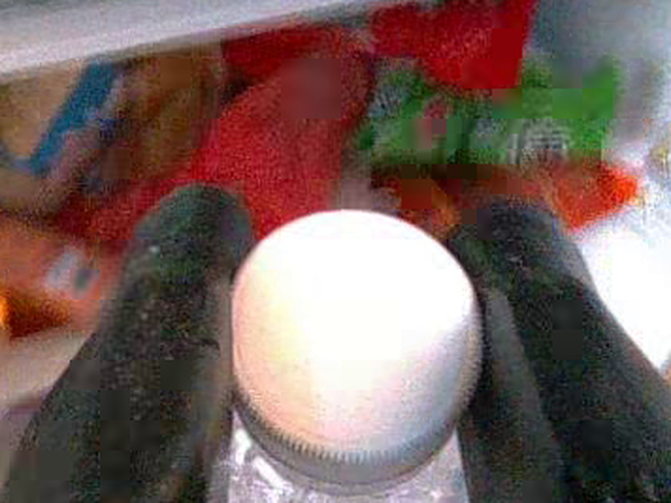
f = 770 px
How far does the green packet at (x=492, y=121) lie from the point of view of this shot? Reply in plain English. -> The scene depth at the green packet at (x=492, y=121) is 0.484 metres.
Tell me the distance between point (x=249, y=93) and the green packet at (x=492, y=121). Reply in plain English. -> In the real scene, point (x=249, y=93) and the green packet at (x=492, y=121) are separated by 0.153 metres, point to point.
Tell me how far into the scene the white-capped bottle at (x=351, y=400) sits, measured from the camera. Reply in plain English. -> From the lens, the white-capped bottle at (x=351, y=400) is about 0.076 metres away.
